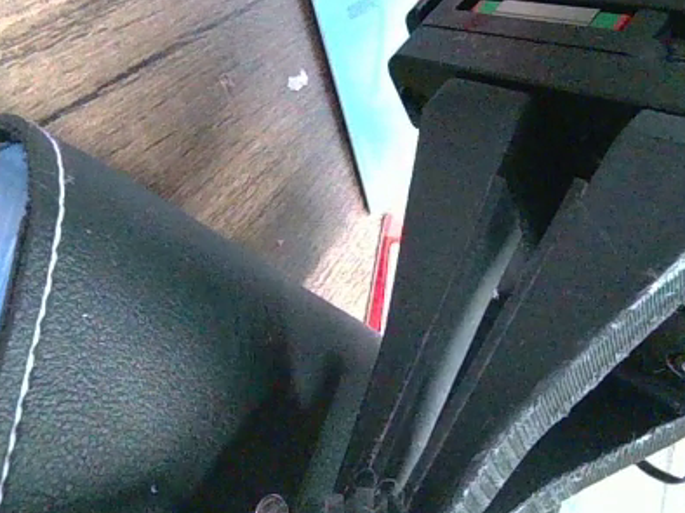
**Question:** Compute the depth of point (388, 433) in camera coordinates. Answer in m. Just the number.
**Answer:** 0.103

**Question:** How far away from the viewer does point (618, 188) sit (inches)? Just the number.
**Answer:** 3.6

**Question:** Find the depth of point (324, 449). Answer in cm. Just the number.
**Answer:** 12.7

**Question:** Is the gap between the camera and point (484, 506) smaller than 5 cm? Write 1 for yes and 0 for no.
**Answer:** 0

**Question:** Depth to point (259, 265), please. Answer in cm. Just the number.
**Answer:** 12.2

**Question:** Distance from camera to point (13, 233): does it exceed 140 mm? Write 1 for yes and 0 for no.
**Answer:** 0

